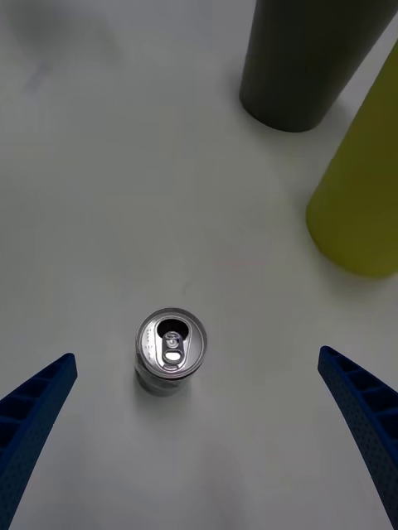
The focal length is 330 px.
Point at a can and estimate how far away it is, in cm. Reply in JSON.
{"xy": [169, 349], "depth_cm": 23.2}
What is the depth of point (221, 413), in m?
0.31
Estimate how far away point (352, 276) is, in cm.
41.7
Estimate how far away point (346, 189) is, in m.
0.36
